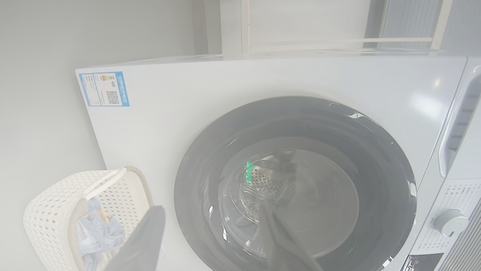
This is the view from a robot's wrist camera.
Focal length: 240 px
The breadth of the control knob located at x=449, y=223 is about 5.1 cm.
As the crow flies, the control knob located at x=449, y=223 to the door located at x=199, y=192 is 48.2 cm.
